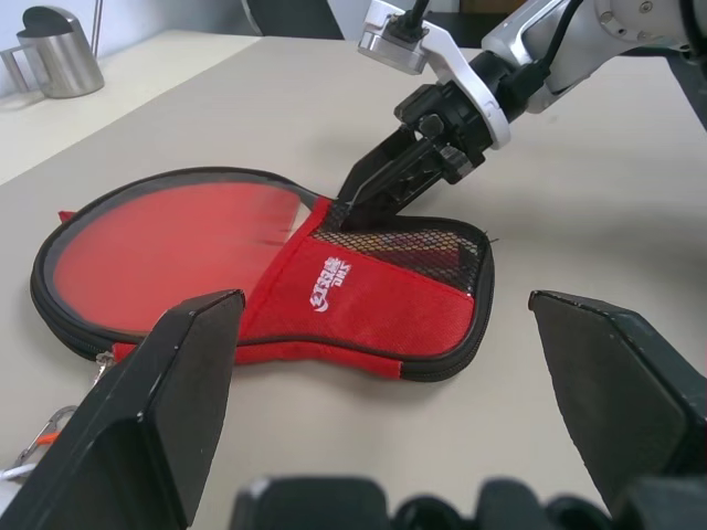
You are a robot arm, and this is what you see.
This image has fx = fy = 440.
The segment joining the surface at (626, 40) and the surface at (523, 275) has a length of 0.144 m.
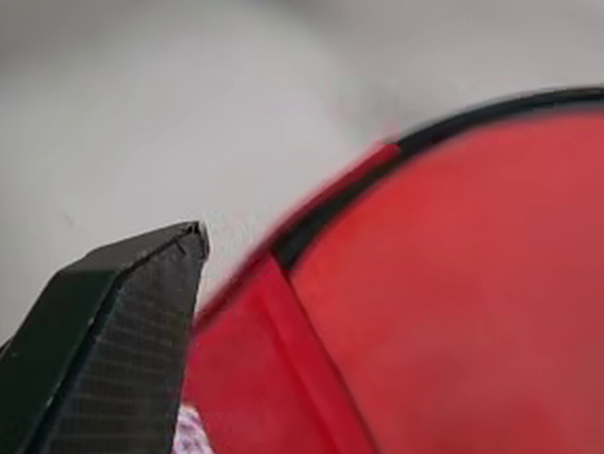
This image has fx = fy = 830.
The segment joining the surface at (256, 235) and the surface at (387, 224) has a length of 0.044 m.
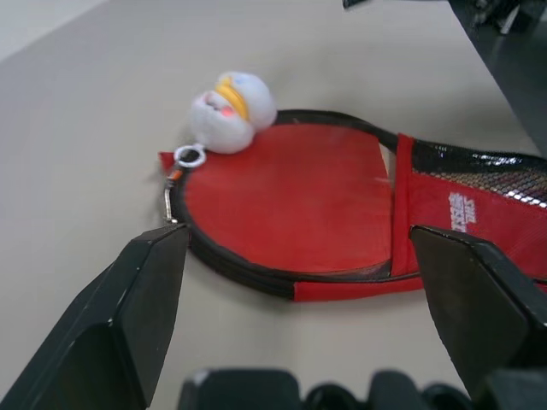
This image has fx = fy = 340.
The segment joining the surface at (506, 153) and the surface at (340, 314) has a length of 0.181 m.
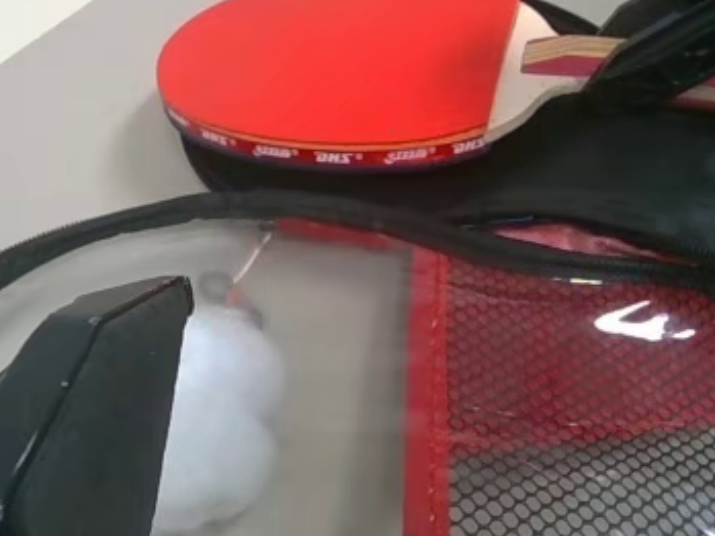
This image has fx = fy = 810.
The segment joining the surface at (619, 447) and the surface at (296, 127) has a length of 0.156 m.
